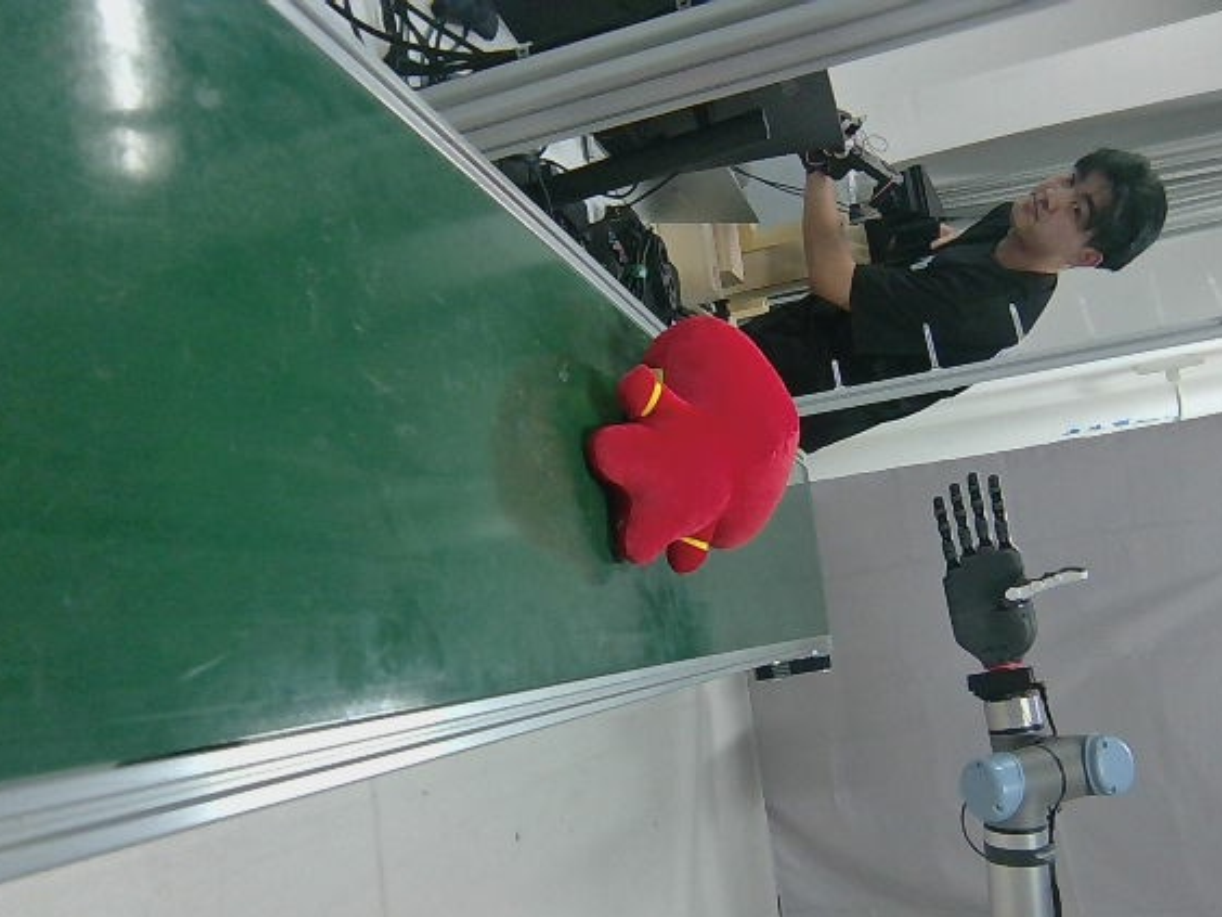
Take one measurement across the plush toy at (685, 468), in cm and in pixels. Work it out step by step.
Real size ≈ 16.9 cm
Endpoints: (637, 562), (750, 342)
Size in pixels = √((750 - 637)² + (562 - 342)²) = 247 px
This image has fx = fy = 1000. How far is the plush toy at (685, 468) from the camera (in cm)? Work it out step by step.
Depth = focal length × real size / size in pixels = 1000 × 16.9 / 247 = 68.4 cm
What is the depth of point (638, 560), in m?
0.635
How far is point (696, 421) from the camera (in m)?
0.642
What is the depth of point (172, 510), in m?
0.266
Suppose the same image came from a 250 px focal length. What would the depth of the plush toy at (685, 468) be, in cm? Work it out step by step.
Depth = focal length × real size / size in pixels = 250 × 16.9 / 247 = 17.1 cm
